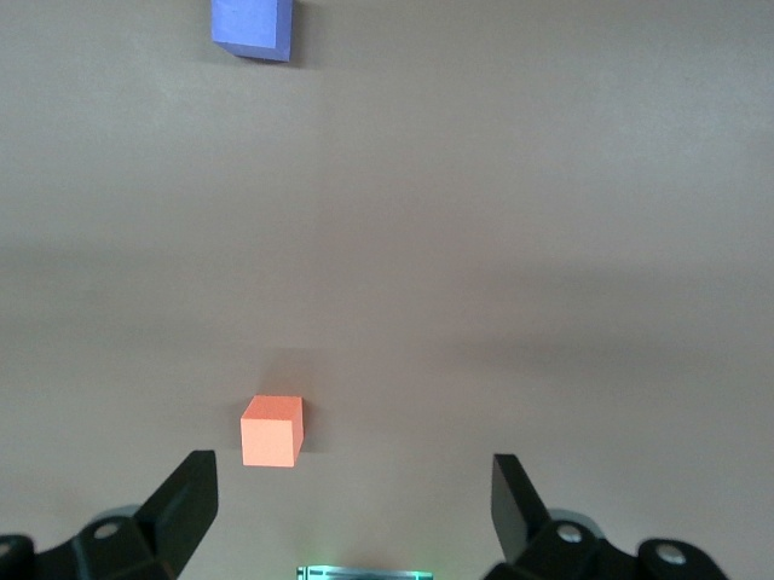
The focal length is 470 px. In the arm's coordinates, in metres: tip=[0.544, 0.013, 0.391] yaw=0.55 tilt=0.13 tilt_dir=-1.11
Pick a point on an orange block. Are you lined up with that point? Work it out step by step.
Orange block: pixel (272, 430)
Where the gripper would land: (381, 259)
Offset right in the picture: about -0.128 m
Offset up in the picture: about -0.190 m
Picture right, in the arm's axes = (cos(yaw), sin(yaw)) = (cos(0.55), sin(0.55)) = (0.853, 0.523)
Picture up, in the arm's axes = (-sin(yaw), cos(yaw)) = (-0.523, 0.853)
Move = offset right * picture right + offset up * picture up = -0.128 * (0.853, 0.523) + (-0.190) * (-0.523, 0.853) = (-0.010, -0.229) m
New position = tip + move = (0.544, 0.013) + (-0.010, -0.229) = (0.534, -0.216) m
Length of the move = sqrt((-0.010)^2 + (-0.229)^2) = 0.229 m
Lined up (within 0.02 m)? 0.229 >= 0.02, so no
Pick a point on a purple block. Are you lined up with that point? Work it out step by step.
Purple block: pixel (252, 24)
Where the gripper would land: (381, 259)
Offset right in the picture: about -0.114 m
Offset up in the picture: about 0.232 m
Picture right, in the arm's axes = (cos(yaw), sin(yaw)) = (cos(0.55), sin(0.55)) = (0.853, 0.523)
Picture up, in the arm's axes = (-sin(yaw), cos(yaw)) = (-0.523, 0.853)
Move = offset right * picture right + offset up * picture up = -0.114 * (0.853, 0.523) + 0.232 * (-0.523, 0.853) = (-0.219, 0.138) m
New position = tip + move = (0.544, 0.013) + (-0.219, 0.138) = (0.325, 0.151) m
Length of the move = sqrt((-0.219)^2 + 0.138^2) = 0.259 m
Lined up (within 0.02 m)? 0.259 >= 0.02, so no
